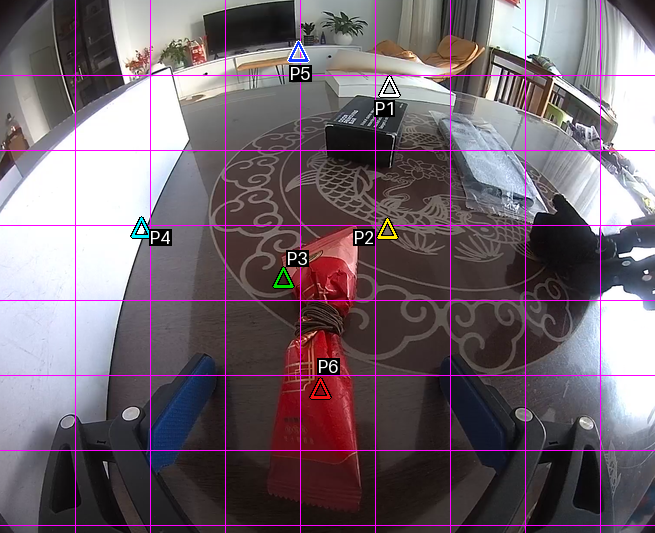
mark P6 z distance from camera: 7 cm
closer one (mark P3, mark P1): Mark P3
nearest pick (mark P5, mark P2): Mark P2
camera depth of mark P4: 16 cm
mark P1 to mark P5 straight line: 236 cm
